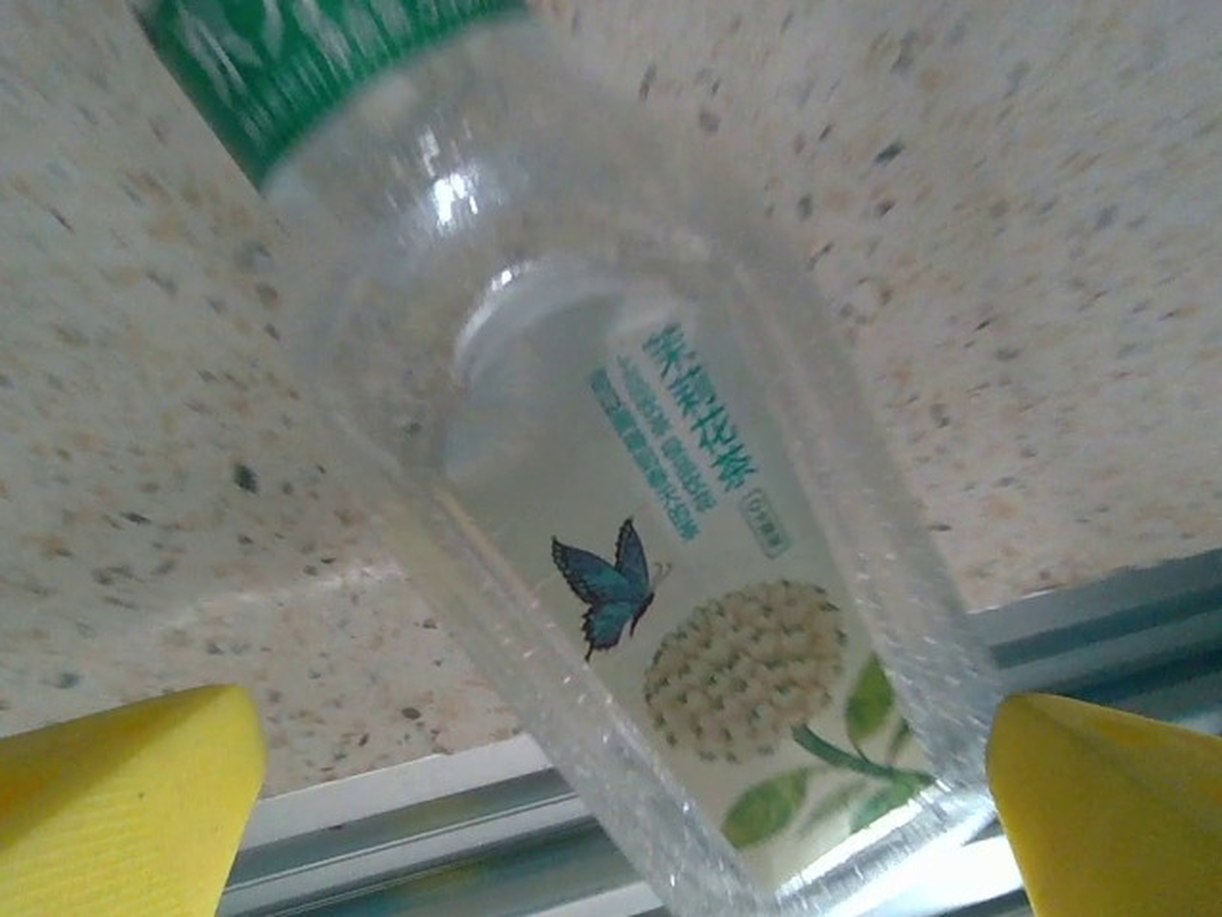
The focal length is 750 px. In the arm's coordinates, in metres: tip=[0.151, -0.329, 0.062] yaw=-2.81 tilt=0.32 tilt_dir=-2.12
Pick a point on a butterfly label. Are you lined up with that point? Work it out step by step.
Butterfly label: at (615, 589)
Going straight down, the gripper lands at: (621, 730)
Offset right in the picture ≈ -0.003 m
Offset up in the picture ≈ 0.023 m
Picture right, in the arm's axes = (cos(yaw), sin(yaw)) = (cos(-2.81), sin(-2.81)) = (-0.946, -0.326)
Picture up, in the arm's axes = (-sin(yaw), cos(yaw)) = (0.326, -0.946)
Move = offset right · picture right + offset up · picture up = -0.003 · (-0.946, -0.326) + 0.023 · (0.326, -0.946) = (0.010, -0.021) m
Goal = tip + move = (0.151, -0.329) + (0.010, -0.021) = (0.161, -0.350) m
Distance to move = √(0.010² + (-0.021)²) = 0.023 m
Lined up (within 0.02 m)? 0.023 ≥ 0.02, so no
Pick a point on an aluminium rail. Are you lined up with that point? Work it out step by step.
Aluminium rail: at (363, 822)
Going straight down, the gripper lands at: (621, 730)
Offset right in the picture ≈ -0.041 m
Offset up in the picture ≈ -0.054 m
Picture right, in the arm's axes = (cos(yaw), sin(yaw)) = (cos(-2.81), sin(-2.81)) = (-0.946, -0.326)
Picture up, in the arm's axes = (-sin(yaw), cos(yaw)) = (0.326, -0.946)
Move = offset right · picture right + offset up · picture up = -0.041 · (-0.946, -0.326) + (-0.054) · (0.326, -0.946) = (0.021, 0.064) m
Goal = tip + move = (0.151, -0.329) + (0.021, 0.064) = (0.172, -0.265) m
Distance to move = √(0.021² + 0.064²) = 0.067 m
Lined up (within 0.02 m)? 0.067 ≥ 0.02, so no
